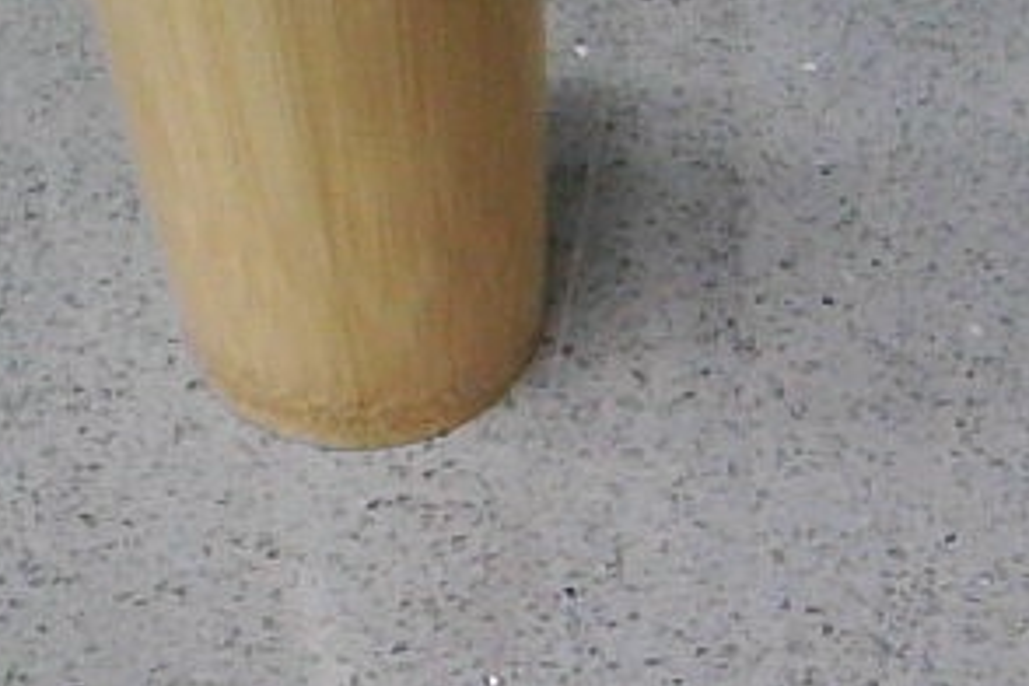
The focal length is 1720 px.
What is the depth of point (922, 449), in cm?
37.0
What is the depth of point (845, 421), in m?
0.373
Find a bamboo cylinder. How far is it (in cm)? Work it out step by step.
Location: (334, 96)
Endpoints: (111, 61), (545, 46)
Span in pixels = sqrt((545 - 111)**2 + (61 - 46)**2) = 434 px
Physical span ~ 7.4 cm
Distance from the camera = focal length * physical span / span in pixels = 1720 * 7.4 / 434 = 29.3 cm
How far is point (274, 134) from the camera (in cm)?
28.4
